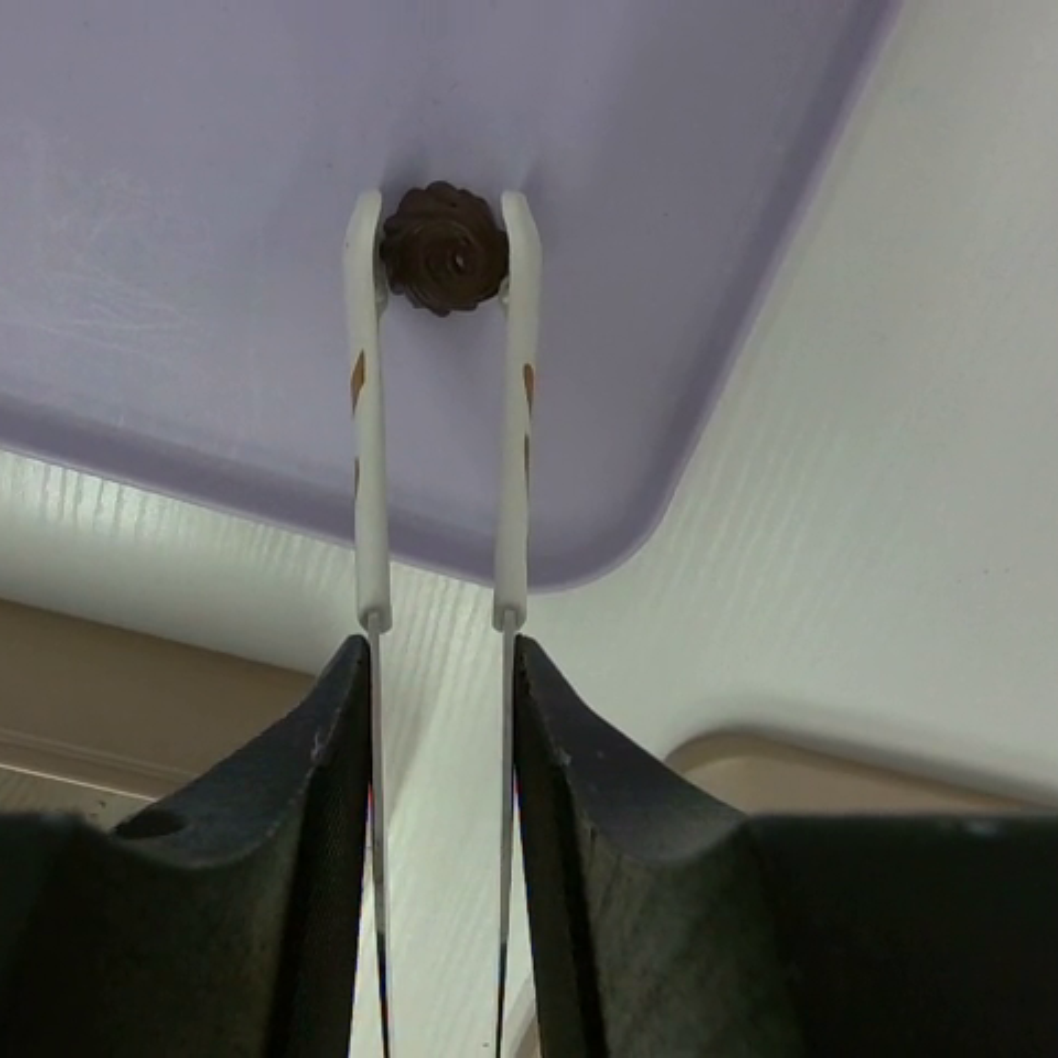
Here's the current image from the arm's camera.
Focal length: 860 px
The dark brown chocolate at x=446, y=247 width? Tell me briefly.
It's about 28 mm across.
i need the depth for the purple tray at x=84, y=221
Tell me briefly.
It's 199 mm away.
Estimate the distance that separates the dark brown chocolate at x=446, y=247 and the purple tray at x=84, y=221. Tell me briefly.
Roughly 86 mm.
